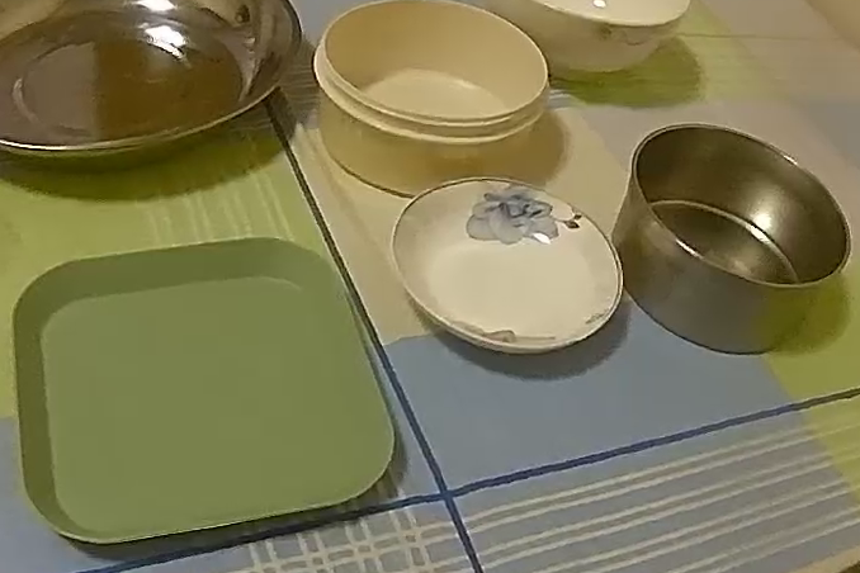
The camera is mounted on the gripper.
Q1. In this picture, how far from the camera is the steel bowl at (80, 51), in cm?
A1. Around 51.1 cm.

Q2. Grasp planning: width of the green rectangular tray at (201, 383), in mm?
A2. Looks like 146 mm.

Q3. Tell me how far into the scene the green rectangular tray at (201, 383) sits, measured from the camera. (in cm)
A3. Looks like 37.9 cm.

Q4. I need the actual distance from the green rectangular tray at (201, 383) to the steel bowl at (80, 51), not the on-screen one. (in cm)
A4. Around 25.5 cm, point to point.

